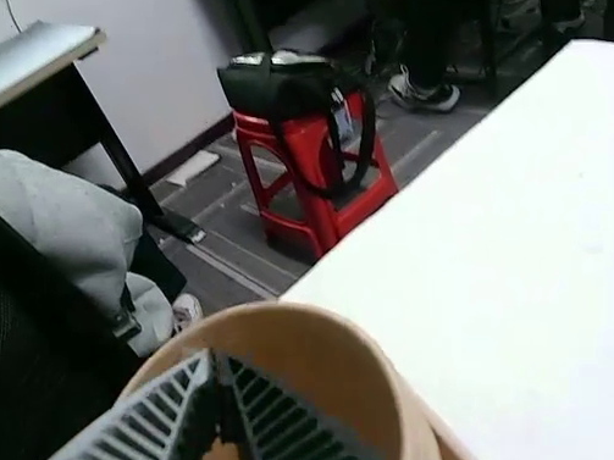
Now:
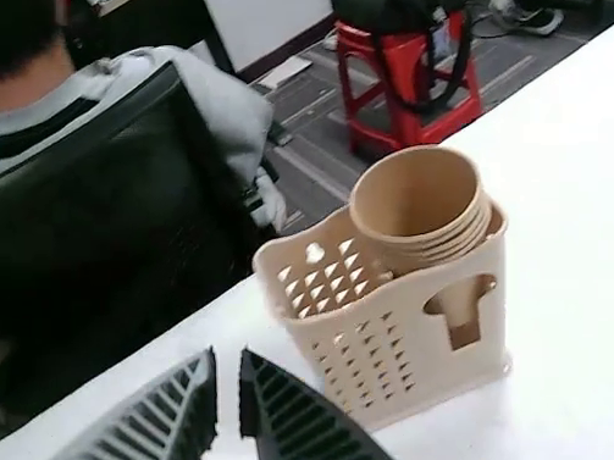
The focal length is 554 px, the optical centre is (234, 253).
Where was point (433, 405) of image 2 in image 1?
out of view
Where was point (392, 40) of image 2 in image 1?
[292, 126]
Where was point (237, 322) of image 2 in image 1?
out of view
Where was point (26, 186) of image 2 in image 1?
out of view
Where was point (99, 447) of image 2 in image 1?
on the gripper
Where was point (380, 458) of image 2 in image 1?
on the gripper
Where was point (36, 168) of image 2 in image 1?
out of view
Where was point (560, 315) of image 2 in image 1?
out of view
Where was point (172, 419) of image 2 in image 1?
on the gripper
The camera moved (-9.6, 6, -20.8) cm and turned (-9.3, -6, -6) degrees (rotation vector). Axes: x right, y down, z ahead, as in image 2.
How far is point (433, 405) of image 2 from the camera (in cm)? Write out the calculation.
Match in image 1: out of view, so can't triangulate
Depth by eye ≈ 39.5 cm
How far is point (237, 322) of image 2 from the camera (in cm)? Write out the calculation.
Match in image 1: out of view, so can't triangulate
Depth by eye ≈ 50.9 cm
